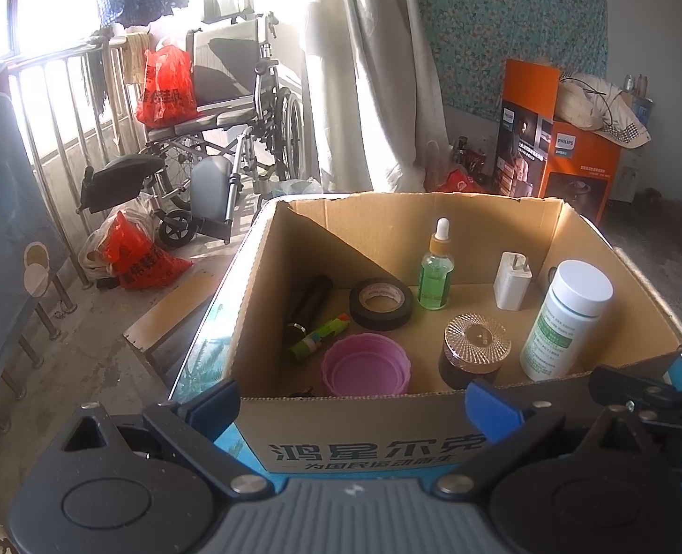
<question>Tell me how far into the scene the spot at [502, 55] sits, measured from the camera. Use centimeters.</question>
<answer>Seen from the camera, the spot at [502, 55] lies at a depth of 151.8 cm.</answer>
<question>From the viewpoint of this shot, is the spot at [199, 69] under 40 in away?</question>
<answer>No.</answer>
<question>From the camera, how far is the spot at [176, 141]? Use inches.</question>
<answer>The distance from the camera to the spot at [176, 141] is 55.8 in.</answer>
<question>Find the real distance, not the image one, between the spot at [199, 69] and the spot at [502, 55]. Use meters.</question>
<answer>Measured point to point, the spot at [199, 69] and the spot at [502, 55] are 1.602 m apart.</answer>
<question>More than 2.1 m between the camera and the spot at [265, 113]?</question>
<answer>No.</answer>
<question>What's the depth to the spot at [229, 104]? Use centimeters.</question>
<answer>The spot at [229, 104] sits 140.1 cm from the camera.</answer>
